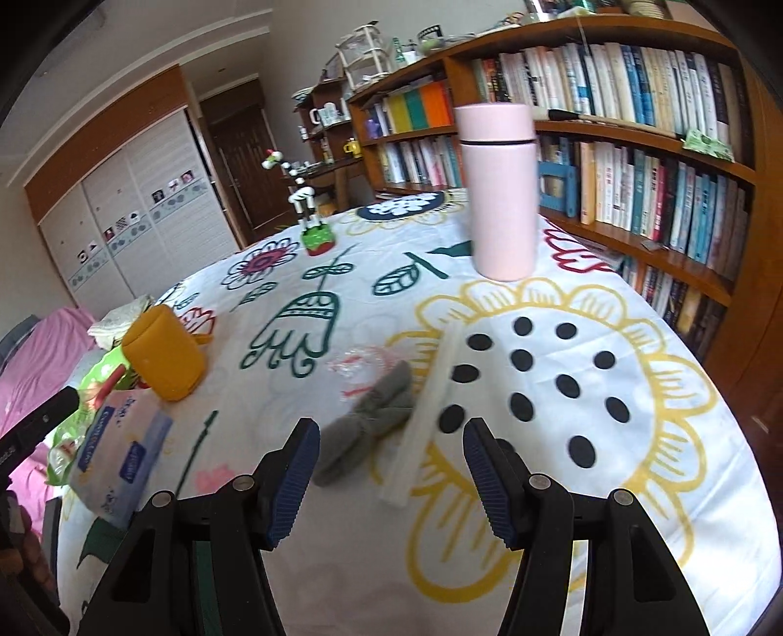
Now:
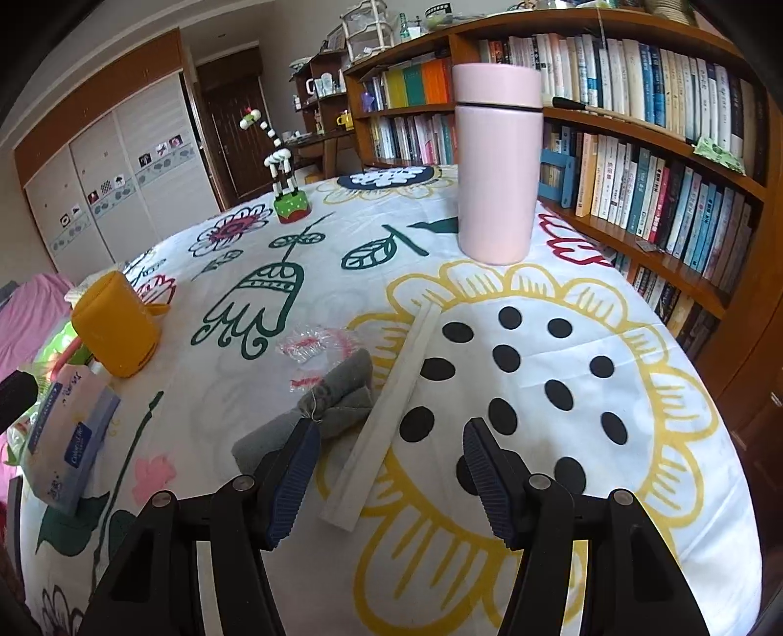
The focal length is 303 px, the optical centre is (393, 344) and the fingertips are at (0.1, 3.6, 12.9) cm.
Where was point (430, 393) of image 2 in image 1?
[461, 393]
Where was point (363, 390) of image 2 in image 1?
[405, 394]
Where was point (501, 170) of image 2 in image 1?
[506, 198]
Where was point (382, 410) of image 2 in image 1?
[422, 409]
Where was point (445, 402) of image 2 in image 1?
[473, 400]
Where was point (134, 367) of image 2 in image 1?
[185, 391]
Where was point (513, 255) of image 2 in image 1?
[522, 271]
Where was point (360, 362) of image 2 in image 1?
[401, 373]
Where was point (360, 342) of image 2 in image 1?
[399, 356]
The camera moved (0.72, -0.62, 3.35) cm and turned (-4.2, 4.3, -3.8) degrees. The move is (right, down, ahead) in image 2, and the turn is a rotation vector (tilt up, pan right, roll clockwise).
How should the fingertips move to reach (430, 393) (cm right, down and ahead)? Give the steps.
Same point in image 1: (461, 393)
Lens distortion: too large to triangulate
Estimated depth ~ 15.5 cm
Right of the camera = (x - centre x) * depth / focal length = (430 - 393) * 15.5 / 303 = 1.9 cm
Down from the camera = (y - centre y) * depth / focal length = (393 - 344) * 15.5 / 303 = 2.5 cm
From the fingertips = (right, down, depth) - fingertips = (1.9, 2.5, 15.5) - (0.1, 3.6, 12.9) = (1.8, -1.1, 2.6) cm
Would the fingertips close on that exact spot? no
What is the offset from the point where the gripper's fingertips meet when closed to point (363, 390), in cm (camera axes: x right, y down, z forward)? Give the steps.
Same point in image 1: (405, 394)
Lens distortion: small
Corrected for the turn = (405, 394) rotated by (4.2, -4.3, 3.8) degrees = (380, 371)
Shift in y = 371 - 390 = -19 px
Pixels from centre = 371 - 344 = 27 px
Depth = (focal length * move down - pixels from centre * move ahead) / shift = (303 * (-0.62) - 27 * 3.35) / (-19) = (-187.86 - 90.45) / (-19) = -278.31 / (-19) = 14.6 cm
Right of the camera = (x - centre x) * depth / focal length = (363 - 393) * 14.6 / 303 = -1.4 cm
Down from the camera = (y - centre y) * depth / focal length = (390 - 344) * 14.6 / 303 = 2.2 cm
From the fingertips = (right, down, depth) - fingertips = (-1.4, 2.2, 14.6) - (0.1, 3.6, 12.9) = (-1.5, -1.4, 1.7) cm
Would the fingertips close on that exact spot? no
